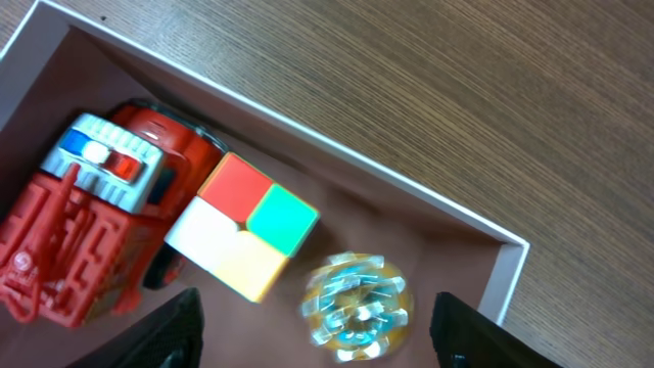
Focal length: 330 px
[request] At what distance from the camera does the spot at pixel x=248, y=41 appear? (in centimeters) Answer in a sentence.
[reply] The spot at pixel x=248, y=41 sits about 21.0 cm away.
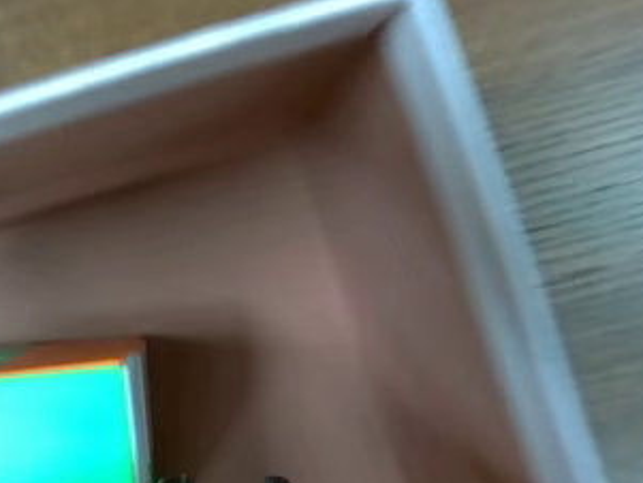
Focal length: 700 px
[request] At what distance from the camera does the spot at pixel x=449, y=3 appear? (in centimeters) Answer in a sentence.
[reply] The spot at pixel x=449, y=3 sits about 18.3 cm away.
